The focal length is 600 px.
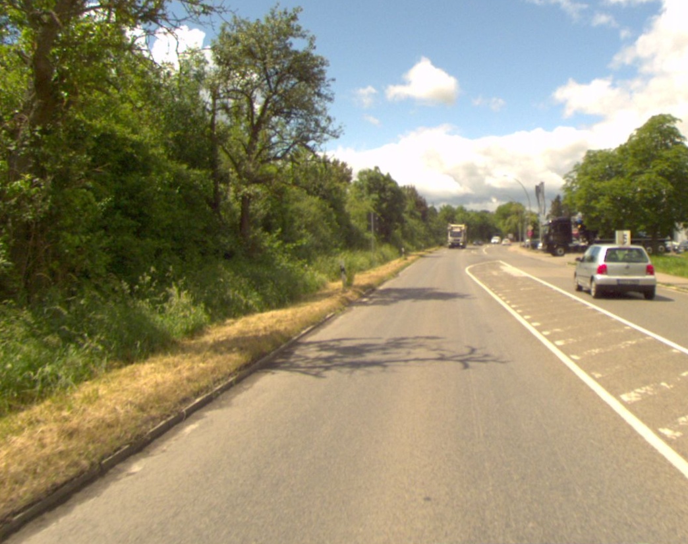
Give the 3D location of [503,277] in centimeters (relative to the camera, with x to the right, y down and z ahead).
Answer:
(691, 23, 2447)

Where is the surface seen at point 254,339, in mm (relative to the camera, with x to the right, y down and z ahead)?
(-1346, 1088, 10309)

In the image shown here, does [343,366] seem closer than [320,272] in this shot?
Yes

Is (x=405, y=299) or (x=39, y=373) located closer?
(x=39, y=373)

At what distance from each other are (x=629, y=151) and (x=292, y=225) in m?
28.6

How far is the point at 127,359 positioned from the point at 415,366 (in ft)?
13.4

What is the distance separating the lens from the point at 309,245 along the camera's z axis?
27.4 meters

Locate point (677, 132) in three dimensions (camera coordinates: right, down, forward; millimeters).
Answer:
(24546, -10176, 39962)

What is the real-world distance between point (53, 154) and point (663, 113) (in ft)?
135

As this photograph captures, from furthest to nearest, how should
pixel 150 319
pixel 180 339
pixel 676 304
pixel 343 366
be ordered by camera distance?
pixel 676 304
pixel 150 319
pixel 180 339
pixel 343 366

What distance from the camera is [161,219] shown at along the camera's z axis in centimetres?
1391

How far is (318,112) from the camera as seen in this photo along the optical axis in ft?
66.7

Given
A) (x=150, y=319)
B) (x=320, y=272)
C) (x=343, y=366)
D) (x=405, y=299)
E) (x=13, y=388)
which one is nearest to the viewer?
(x=13, y=388)

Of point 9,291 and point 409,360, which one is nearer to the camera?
point 409,360

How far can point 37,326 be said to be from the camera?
8701 mm

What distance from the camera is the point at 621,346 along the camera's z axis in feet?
28.1

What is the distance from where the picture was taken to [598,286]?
14.1m

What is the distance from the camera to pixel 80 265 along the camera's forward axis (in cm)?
992

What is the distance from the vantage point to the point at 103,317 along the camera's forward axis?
1009 centimetres

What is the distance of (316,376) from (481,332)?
12.9 feet

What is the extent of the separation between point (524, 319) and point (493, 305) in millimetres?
2597

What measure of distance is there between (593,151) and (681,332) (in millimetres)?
39076

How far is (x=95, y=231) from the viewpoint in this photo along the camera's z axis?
12.2m
